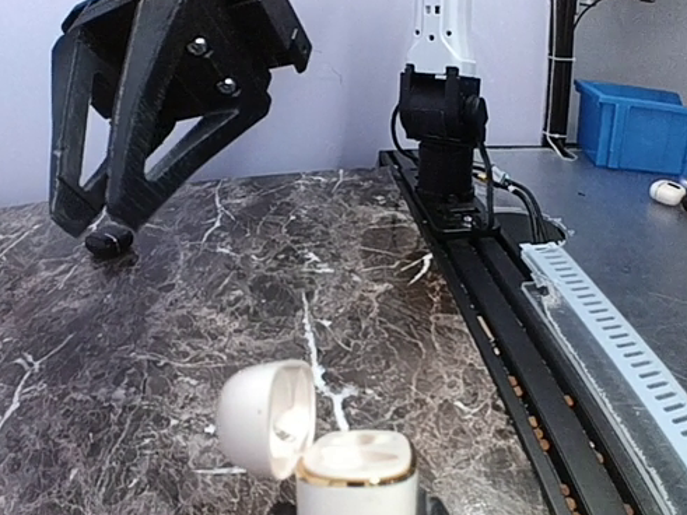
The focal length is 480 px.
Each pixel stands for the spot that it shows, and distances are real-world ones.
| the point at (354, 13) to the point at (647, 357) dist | 58 cm |
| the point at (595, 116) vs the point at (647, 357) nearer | the point at (647, 357) |
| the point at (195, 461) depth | 24 cm |
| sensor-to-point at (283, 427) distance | 8 cm |
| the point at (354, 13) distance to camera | 63 cm |
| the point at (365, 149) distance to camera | 73 cm |
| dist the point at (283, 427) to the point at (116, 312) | 34 cm |
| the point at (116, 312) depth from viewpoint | 37 cm |
